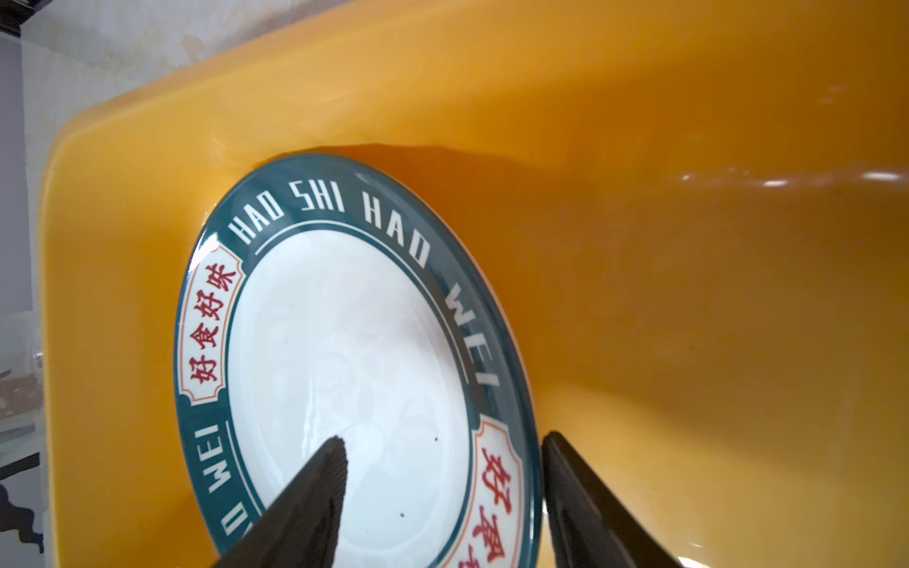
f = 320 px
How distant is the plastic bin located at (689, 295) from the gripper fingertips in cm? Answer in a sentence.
The gap between the jaw tips and the plastic bin located at (689, 295) is about 8.8 cm.
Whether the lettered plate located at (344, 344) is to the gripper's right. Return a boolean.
false
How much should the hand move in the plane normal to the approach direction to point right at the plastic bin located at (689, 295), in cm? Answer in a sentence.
To line the gripper up with the plastic bin located at (689, 295) in its own frame, it should move 7.7 cm to the right and 3.7 cm up.
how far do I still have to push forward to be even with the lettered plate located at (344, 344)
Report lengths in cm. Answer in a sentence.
The gripper's remaining advance to be level with the lettered plate located at (344, 344) is 5.1 cm.
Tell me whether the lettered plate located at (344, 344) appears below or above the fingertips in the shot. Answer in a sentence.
The lettered plate located at (344, 344) appears above the fingertips in the shot.
